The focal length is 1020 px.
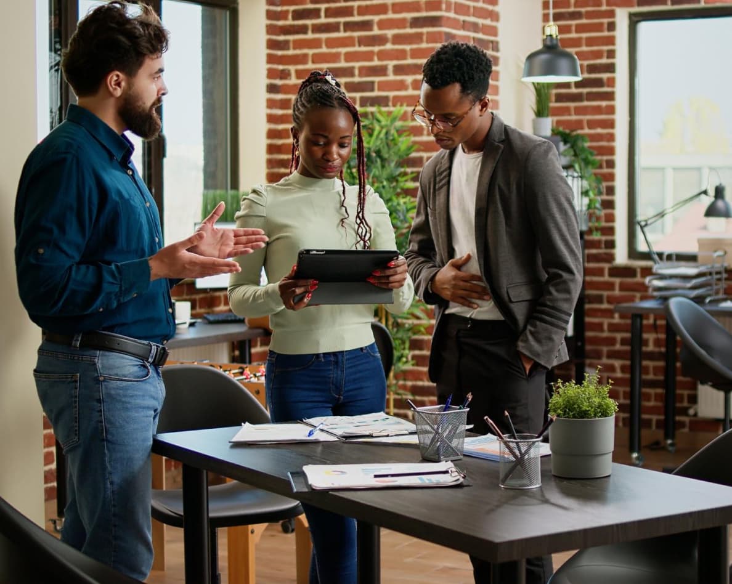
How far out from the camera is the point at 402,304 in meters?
2.81

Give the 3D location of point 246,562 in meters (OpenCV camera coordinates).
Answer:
(-0.39, 0.89, 3.34)

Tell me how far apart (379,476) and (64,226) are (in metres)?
0.81

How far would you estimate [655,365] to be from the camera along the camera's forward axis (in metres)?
6.10

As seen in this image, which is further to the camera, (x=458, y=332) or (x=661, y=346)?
(x=661, y=346)

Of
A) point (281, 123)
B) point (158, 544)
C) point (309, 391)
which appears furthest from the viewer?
point (281, 123)

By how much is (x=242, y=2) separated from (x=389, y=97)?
107cm

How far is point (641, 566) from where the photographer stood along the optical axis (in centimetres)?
239

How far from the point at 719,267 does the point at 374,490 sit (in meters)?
4.26

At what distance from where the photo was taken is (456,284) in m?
2.78

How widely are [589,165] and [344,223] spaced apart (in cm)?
359

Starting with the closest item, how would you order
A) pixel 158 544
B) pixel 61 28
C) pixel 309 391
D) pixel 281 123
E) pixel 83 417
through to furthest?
pixel 83 417 < pixel 309 391 < pixel 158 544 < pixel 61 28 < pixel 281 123

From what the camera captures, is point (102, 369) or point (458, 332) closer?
point (102, 369)

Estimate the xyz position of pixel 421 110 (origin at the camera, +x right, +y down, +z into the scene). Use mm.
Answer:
(158, -513, 2877)

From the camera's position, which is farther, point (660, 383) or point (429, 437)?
point (660, 383)

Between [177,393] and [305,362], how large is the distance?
0.69 m

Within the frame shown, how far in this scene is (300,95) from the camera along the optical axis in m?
2.74

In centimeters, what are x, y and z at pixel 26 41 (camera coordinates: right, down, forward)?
(-84, -62, 252)

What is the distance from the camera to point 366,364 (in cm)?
269

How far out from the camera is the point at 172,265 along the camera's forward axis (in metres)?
2.16

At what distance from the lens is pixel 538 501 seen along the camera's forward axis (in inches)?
71.8

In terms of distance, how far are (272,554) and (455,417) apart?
2218mm

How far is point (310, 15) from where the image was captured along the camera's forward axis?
573 cm
